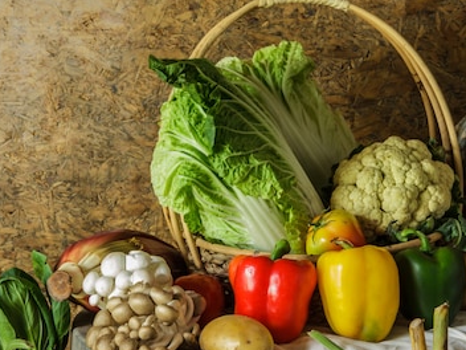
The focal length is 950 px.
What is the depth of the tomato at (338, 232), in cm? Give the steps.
Edge pixels: (305, 246), (364, 233)
Real span ≈ 19.5 cm
Apparent span = √((364 − 305)² + (246 − 233)²) = 60 px
Distance = focal length × real span ÷ apparent span = 950 × 19.5 ÷ 60 = 308.8 cm
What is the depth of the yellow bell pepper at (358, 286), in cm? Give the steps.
Edge pixels: (367, 245), (367, 341)
Real span ≈ 29.3 cm
Apparent span = 341 − 245 = 96 px
Distance = focal length × real span ÷ apparent span = 950 × 29.3 ÷ 96 = 289.9 cm
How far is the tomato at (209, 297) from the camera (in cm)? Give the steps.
Edge pixels: (191, 273), (218, 317)
Real span ≈ 16.5 cm
Apparent span = √((218 − 191)² + (317 − 273)²) = 52 px
Distance = focal length × real span ÷ apparent span = 950 × 16.5 ÷ 52 = 301.4 cm
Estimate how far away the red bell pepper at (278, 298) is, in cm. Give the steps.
Edge pixels: (280, 240), (280, 343)
Real span ≈ 31.5 cm
Apparent span = 343 − 240 = 103 px
Distance = focal length × real span ÷ apparent span = 950 × 31.5 ÷ 103 = 290.5 cm
